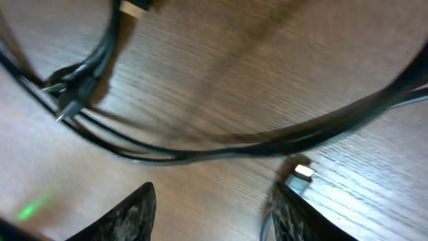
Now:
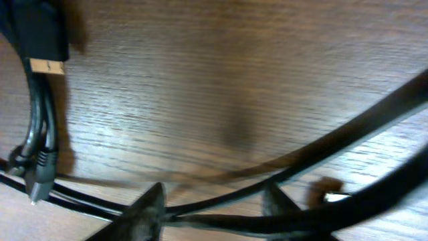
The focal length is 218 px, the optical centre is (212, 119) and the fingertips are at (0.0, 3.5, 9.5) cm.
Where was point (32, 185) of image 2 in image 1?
[68, 102]
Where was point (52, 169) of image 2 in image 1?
[89, 94]
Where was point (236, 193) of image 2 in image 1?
[231, 149]
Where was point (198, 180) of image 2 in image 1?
[204, 135]
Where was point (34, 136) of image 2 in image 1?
[89, 63]
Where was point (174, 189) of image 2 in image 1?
[183, 139]
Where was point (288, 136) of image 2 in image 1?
[285, 114]
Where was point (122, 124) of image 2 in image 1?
[162, 73]
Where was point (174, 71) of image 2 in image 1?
[221, 44]
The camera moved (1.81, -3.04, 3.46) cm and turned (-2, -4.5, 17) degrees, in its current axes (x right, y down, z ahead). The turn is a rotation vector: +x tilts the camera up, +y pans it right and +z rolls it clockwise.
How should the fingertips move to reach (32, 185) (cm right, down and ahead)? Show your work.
In image 1: (68, 102)
Lens distortion: small
Without the rotation = (68, 102) rotated by (2, 4.5, -17) degrees = (91, 134)
Shift in x = 91 − 32 = 59 px
Pixels from centre = 91 − 212 = -121 px
Depth = (focal length × move right − pixels from centre × move ahead) ÷ shift = (218 × 1.81 − (-121) × 3.46) ÷ 59 = (394.58 − (-418.66)) ÷ 59 = 813.24 ÷ 59 = 13.8 cm
Right of the camera = (x − centre x) × depth ÷ focal length = (32 − 212) × 13.8 ÷ 218 = -11.4 cm
Down from the camera = (y − centre y) × depth ÷ focal length = (185 − 119) × 13.8 ÷ 218 = 4.2 cm
From the fingertips = (right, down, depth) − fingertips = (-11.4, 4.2, 13.8) − (0.0, 3.5, 9.5) = (-11.4, 0.7, 4.3) cm
Between the fingers? no
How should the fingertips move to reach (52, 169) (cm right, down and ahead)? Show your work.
In image 1: (89, 94)
Lens distortion: small
Without the rotation = (89, 94) rotated by (2, 4.5, -17) degrees = (107, 121)
Shift in x = 107 − 52 = 55 px
Pixels from centre = 107 − 212 = -105 px
Depth = (focal length × move right − pixels from centre × move ahead) ÷ shift = (218 × 1.81 − (-105) × 3.46) ÷ 55 = (394.58 − (-363.3)) ÷ 55 = 757.88 ÷ 55 = 13.8 cm
Right of the camera = (x − centre x) × depth ÷ focal length = (52 − 212) × 13.8 ÷ 218 = -10.1 cm
Down from the camera = (y − centre y) × depth ÷ focal length = (169 − 119) × 13.8 ÷ 218 = 3.2 cm
From the fingertips = (right, down, depth) − fingertips = (-10.1, 3.2, 13.8) − (0.0, 3.5, 9.5) = (-10.1, -0.3, 4.3) cm
Between the fingers? no
